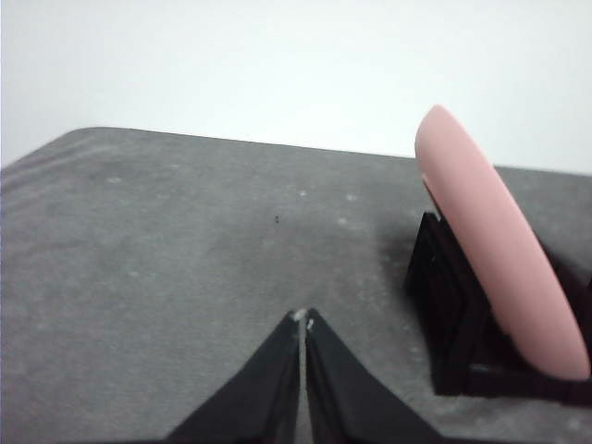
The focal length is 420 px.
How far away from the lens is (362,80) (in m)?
0.675

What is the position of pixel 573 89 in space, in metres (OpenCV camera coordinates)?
(0.431, -0.213, 0.671)

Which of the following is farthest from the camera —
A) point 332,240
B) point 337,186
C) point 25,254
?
point 337,186

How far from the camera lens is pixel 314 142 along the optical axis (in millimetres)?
724

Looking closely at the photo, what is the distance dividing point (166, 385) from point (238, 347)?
0.180 feet

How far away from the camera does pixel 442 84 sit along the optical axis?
675mm

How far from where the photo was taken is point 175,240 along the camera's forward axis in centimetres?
42.2

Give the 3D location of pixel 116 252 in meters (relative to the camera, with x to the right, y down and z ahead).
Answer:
(-0.173, 0.028, 0.391)

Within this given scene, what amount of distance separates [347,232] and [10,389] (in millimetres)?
329

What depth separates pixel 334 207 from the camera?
52.8 centimetres

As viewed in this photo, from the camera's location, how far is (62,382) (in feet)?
0.856

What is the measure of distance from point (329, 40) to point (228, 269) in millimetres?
431

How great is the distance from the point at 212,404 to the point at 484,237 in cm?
18.3

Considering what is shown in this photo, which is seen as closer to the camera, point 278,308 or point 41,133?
point 278,308

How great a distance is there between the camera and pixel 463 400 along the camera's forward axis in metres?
0.282

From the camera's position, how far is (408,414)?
7.3cm

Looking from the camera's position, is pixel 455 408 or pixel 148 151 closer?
pixel 455 408

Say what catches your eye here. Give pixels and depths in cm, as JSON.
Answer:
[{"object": "rack", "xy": [454, 306], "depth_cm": 27.4}, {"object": "pink plate", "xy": [499, 250], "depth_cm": 21.5}]
